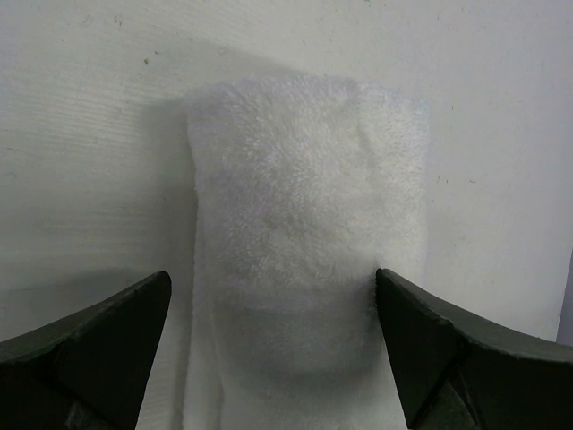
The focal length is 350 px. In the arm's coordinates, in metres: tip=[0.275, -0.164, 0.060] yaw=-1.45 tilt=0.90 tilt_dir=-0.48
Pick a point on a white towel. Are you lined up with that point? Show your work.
White towel: pixel (311, 161)
Where the gripper would land, going straight down: (273, 275)
Gap right in the image: about 0.013 m
Gap up in the image: about 0.048 m
Image right, in the arm's axes = (cos(yaw), sin(yaw)) = (cos(-1.45), sin(-1.45)) = (0.121, -0.993)
Image up, in the arm's axes = (-sin(yaw), cos(yaw)) = (0.993, 0.121)
Move = gap right * image right + gap up * image up = 0.013 * (0.121, -0.993) + 0.048 * (0.993, 0.121) = (0.049, -0.007) m
Goal = tip + move = (0.275, -0.164) + (0.049, -0.007) = (0.324, -0.171) m
Distance to move = sqrt(0.049^2 + (-0.007)^2) = 0.049 m
Lined up (within 0.02 m)? 0.049 >= 0.02, so no
